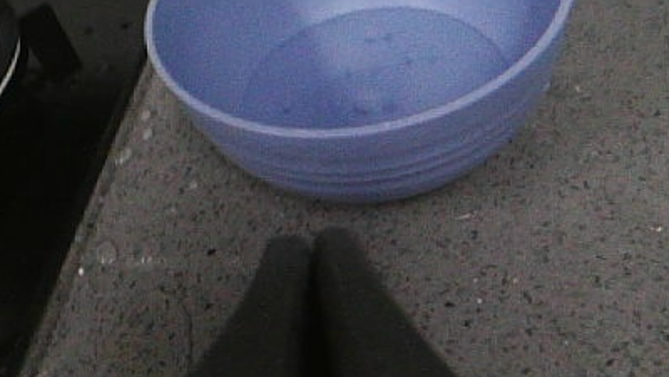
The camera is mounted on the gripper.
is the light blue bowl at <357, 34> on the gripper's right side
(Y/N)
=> Y
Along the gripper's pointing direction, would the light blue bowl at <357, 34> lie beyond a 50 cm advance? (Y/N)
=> N
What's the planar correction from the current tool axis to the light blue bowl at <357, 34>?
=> 2.0 cm to the right, then 3.7 cm down
